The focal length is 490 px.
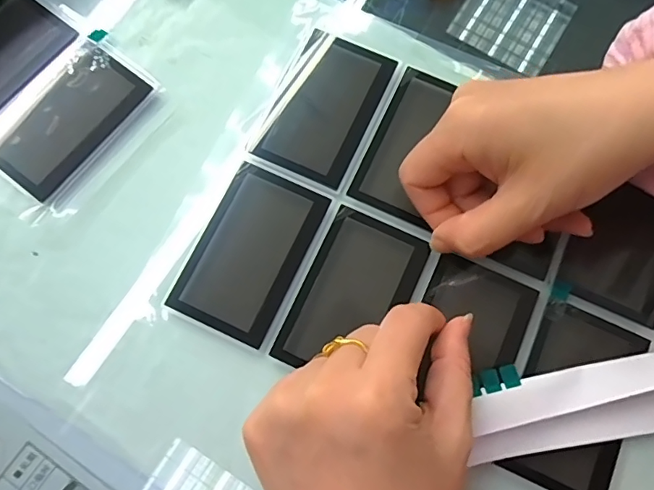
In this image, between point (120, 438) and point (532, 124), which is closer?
point (532, 124)

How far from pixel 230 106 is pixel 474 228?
0.15 m

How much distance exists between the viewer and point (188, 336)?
239 mm

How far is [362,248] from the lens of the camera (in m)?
0.25

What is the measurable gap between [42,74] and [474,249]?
0.25 m

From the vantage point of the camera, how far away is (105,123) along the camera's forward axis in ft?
0.89

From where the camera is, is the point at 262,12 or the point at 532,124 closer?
the point at 532,124

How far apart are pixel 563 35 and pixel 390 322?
0.43 m

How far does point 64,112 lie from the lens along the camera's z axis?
27.0 cm

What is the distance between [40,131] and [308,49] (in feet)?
0.51

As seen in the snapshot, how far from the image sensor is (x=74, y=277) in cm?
25.4

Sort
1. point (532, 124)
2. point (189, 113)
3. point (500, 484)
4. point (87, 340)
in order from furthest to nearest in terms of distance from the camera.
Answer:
point (189, 113)
point (87, 340)
point (500, 484)
point (532, 124)

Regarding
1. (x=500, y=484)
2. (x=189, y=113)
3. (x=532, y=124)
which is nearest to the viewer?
(x=532, y=124)

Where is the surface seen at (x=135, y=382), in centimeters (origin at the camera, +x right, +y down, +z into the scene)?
(-9.4, 6.8, 24.0)

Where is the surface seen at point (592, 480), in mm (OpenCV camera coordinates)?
(121, 108, 223)

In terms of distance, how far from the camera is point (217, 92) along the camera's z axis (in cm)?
27.7

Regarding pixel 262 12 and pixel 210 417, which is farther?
pixel 262 12

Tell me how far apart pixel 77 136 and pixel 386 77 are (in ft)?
0.57

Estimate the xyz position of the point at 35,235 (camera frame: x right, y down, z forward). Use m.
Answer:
(-0.152, -0.005, 0.255)

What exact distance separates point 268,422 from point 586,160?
16.2 centimetres

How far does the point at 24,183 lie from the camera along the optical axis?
0.26m

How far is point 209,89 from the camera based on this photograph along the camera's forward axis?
277mm

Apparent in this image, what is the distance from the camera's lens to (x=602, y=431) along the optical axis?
0.23 m
